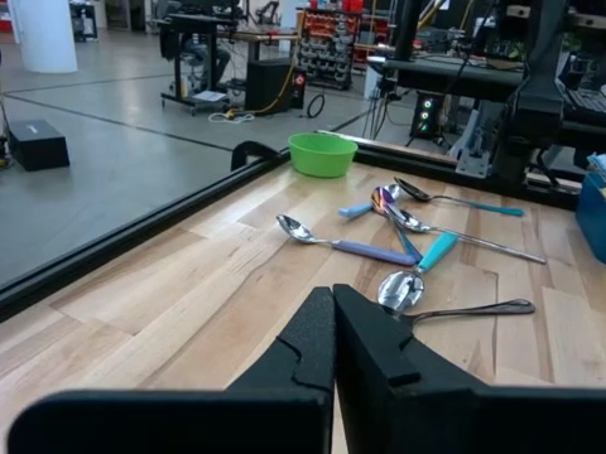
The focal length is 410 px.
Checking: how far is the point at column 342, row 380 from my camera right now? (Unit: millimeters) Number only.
85
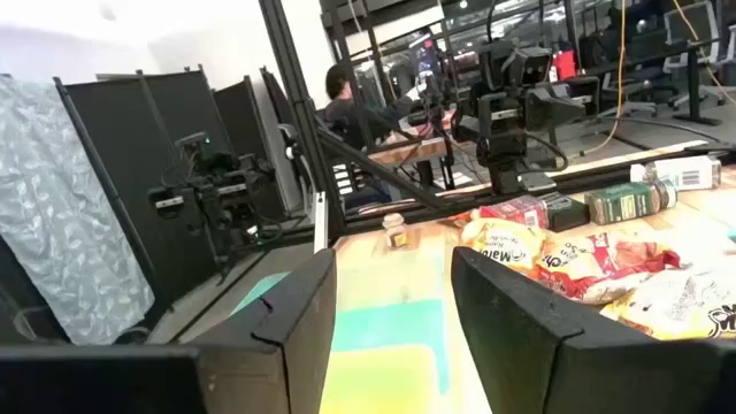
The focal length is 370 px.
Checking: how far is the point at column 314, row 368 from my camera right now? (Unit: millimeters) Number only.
80
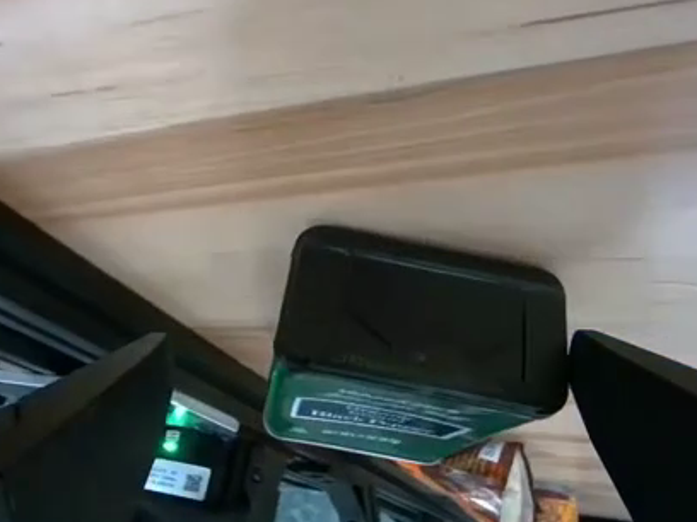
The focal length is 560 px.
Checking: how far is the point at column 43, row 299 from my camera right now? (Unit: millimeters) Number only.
141
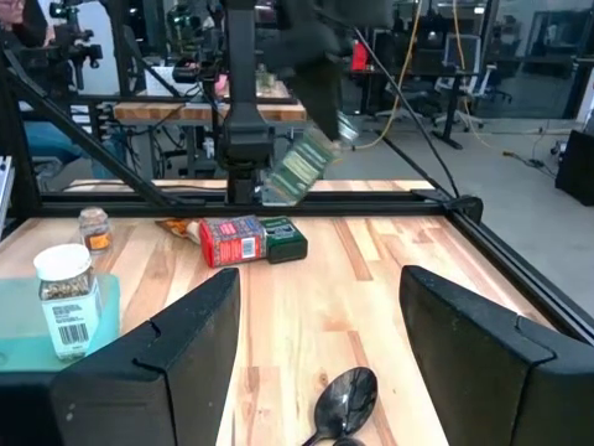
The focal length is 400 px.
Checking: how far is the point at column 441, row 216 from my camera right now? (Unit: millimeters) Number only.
744
